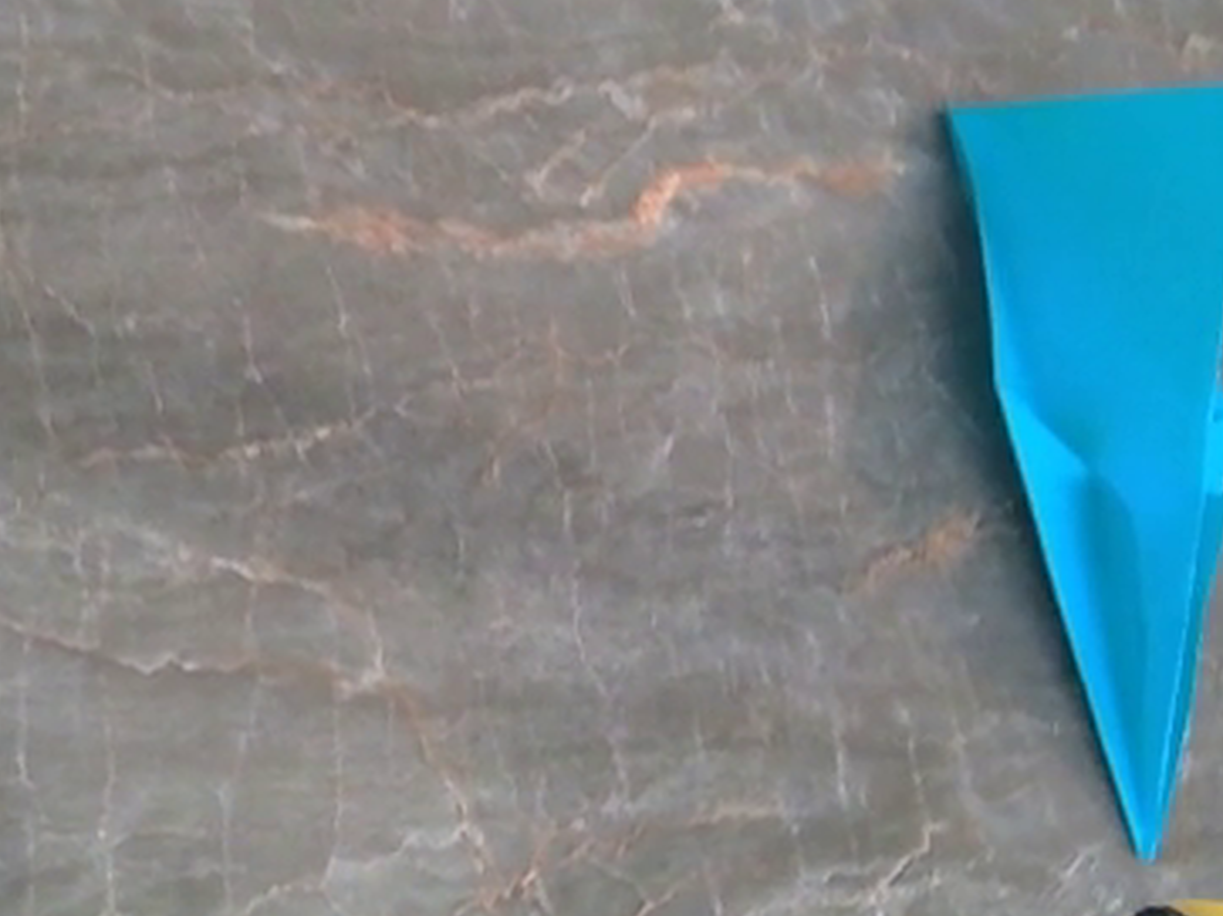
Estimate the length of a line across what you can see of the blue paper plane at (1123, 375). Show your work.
Real size ≈ 19.0 cm
Endpoints: (1099, 97), (1164, 828)
Size in pixels = sqrt((1164 - 1099)^2 + (828 - 97)^2) = 734 px
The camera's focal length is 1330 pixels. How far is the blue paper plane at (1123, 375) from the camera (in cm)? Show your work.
Distance from the camera = focal length * real size / size in pixels = 1330 * 19.0 / 734 = 34.4 cm
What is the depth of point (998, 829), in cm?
32.0
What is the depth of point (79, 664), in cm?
25.7
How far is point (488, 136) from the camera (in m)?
0.321
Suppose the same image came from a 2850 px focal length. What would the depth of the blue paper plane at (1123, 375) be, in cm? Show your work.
Distance from the camera = focal length * real size / size in pixels = 2850 * 19.0 / 734 = 73.8 cm
